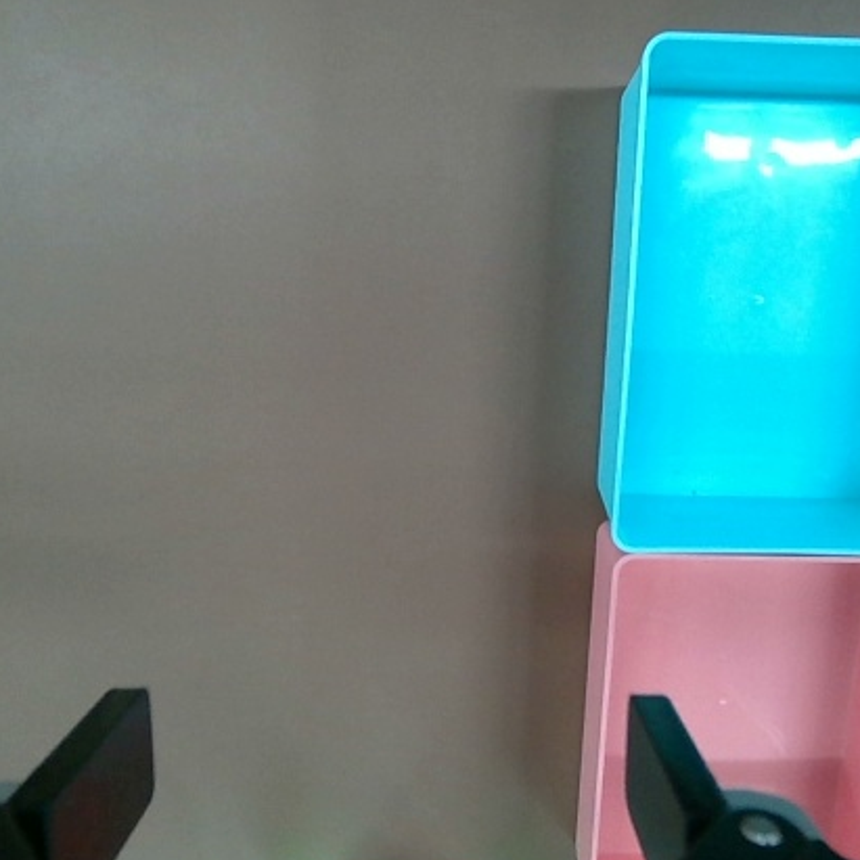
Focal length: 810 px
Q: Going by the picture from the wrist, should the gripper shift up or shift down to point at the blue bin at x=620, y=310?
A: Up.
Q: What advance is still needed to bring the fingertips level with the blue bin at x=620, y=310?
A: 38.3 cm.
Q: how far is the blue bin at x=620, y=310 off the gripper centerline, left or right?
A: Right 12.6 cm.
